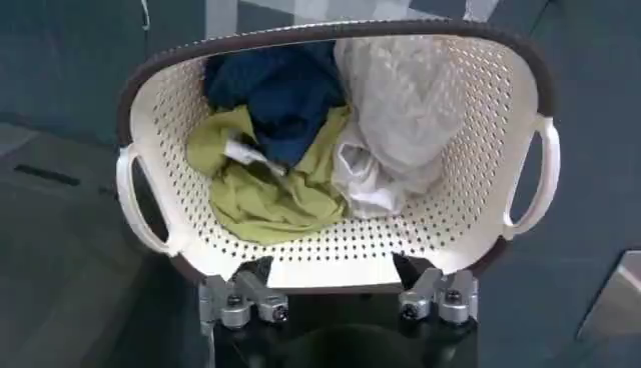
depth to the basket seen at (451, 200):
46.4 centimetres
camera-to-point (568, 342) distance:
80.8 centimetres
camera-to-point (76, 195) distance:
48.3 centimetres
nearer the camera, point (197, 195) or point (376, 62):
point (376, 62)
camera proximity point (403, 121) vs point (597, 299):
point (403, 121)
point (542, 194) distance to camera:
31.0 centimetres
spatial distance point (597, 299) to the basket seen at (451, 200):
55.2 centimetres
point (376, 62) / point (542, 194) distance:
23.1 centimetres
